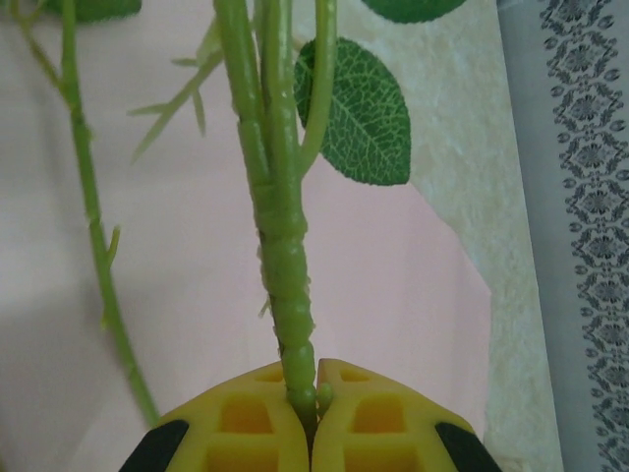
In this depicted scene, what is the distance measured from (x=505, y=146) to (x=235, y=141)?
0.397 metres

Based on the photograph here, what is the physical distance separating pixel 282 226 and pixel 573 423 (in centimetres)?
68.4

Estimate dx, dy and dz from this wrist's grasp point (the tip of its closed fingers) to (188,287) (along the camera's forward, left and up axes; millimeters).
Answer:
(73, 53, 13)

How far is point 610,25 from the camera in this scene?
17.55 inches

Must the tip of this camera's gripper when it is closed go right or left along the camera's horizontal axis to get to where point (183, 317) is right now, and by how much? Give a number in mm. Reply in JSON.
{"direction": "left", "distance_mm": 54}

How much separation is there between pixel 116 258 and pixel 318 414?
0.111 metres

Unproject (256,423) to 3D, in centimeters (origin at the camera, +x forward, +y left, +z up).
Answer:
(7.2, 1.0, -3.5)

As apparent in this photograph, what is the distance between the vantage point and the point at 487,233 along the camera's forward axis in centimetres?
41.0

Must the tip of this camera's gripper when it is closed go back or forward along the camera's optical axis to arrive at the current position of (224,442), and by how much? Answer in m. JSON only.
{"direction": "back", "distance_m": 0.035}

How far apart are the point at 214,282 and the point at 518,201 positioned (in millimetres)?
443

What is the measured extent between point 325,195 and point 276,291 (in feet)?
0.566

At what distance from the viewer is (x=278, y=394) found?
7.3cm

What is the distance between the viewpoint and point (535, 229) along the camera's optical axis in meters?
0.536

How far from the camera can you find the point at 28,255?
12.8cm

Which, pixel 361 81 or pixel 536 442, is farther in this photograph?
pixel 536 442

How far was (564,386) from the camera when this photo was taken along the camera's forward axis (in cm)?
55.1

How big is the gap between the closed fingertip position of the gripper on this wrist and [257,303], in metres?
0.101

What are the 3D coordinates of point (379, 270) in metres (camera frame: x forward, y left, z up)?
(0.265, -0.049, -0.022)

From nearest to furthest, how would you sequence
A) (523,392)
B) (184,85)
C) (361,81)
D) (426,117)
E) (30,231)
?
(30,231) → (184,85) → (361,81) → (426,117) → (523,392)

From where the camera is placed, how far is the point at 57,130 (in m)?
0.136

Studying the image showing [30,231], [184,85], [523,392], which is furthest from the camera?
[523,392]

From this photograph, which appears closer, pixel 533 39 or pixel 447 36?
pixel 447 36

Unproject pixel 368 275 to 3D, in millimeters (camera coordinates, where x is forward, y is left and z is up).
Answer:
(256, -40, -24)

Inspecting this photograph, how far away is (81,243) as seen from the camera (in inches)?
5.47

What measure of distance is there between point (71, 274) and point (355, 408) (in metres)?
0.115

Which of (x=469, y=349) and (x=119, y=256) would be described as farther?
(x=469, y=349)

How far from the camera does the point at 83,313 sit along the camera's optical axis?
0.138 metres
